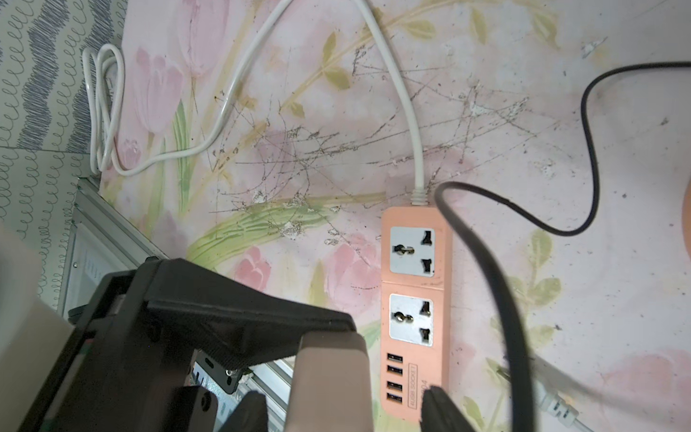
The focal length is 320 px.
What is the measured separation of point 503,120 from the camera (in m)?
0.236

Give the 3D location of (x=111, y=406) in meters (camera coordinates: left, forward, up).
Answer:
(0.074, 0.099, -0.057)

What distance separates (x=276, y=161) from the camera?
33.1 cm

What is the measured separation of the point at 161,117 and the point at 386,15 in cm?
30.7

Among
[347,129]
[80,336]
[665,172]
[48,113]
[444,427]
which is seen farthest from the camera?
[48,113]

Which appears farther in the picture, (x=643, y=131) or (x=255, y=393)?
(x=643, y=131)

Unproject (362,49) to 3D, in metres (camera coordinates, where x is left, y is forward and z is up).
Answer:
(-0.015, 0.281, 0.135)

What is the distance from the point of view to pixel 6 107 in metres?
0.408

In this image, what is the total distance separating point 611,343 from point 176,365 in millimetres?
265

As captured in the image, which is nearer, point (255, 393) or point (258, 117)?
point (255, 393)

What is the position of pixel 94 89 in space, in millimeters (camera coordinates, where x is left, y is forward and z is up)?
(359, 451, 167)

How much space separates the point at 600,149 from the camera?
0.212m

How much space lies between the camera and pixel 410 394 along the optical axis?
24.9 cm

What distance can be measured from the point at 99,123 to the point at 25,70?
91mm

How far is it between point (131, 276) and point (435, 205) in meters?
0.208

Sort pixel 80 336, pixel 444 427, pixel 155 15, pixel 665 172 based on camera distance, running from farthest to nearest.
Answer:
pixel 155 15
pixel 665 172
pixel 80 336
pixel 444 427

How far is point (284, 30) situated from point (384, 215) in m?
0.204

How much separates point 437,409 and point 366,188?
0.216m

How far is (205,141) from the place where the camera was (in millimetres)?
368

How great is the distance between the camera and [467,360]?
0.258 metres

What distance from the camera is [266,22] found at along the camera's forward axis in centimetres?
31.5

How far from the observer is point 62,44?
0.428 m

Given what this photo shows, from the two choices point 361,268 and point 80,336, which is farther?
point 361,268
